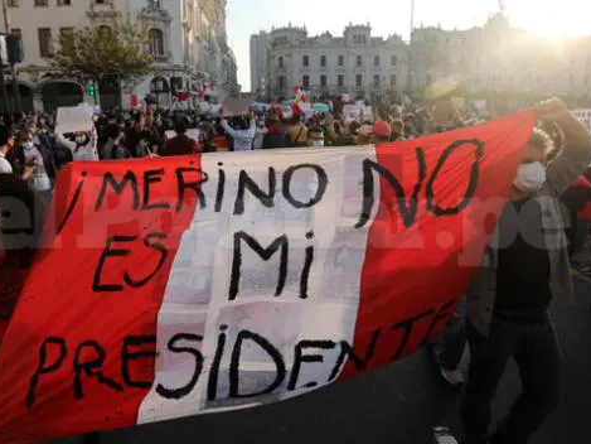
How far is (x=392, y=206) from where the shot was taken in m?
2.70

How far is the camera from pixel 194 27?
191ft

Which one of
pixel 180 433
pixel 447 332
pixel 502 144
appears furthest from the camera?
pixel 447 332

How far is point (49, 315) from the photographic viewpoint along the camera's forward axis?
216cm

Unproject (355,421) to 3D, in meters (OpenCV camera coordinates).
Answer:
(0.39, 1.30, 3.44)

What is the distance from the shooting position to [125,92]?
44360mm

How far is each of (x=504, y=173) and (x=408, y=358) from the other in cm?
210

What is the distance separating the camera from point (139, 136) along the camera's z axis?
9.91m

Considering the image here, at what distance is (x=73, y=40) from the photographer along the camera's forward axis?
123ft

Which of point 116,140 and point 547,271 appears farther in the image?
point 116,140

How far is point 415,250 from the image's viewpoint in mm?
2659

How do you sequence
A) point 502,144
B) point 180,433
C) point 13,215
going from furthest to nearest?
point 180,433, point 502,144, point 13,215

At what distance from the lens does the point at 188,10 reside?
5298 cm

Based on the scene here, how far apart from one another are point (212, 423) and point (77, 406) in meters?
1.33

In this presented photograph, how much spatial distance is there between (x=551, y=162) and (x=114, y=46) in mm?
33814

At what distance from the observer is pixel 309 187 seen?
266cm

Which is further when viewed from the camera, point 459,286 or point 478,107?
point 478,107

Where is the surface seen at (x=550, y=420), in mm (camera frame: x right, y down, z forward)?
(1634, 1276, 3447)

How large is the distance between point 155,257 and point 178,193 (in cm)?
34

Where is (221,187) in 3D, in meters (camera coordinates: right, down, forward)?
(-0.37, -0.17, 2.58)

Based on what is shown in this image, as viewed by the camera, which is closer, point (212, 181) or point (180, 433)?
point (212, 181)

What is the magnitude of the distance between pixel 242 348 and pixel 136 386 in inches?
19.7

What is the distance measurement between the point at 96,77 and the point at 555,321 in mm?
32666
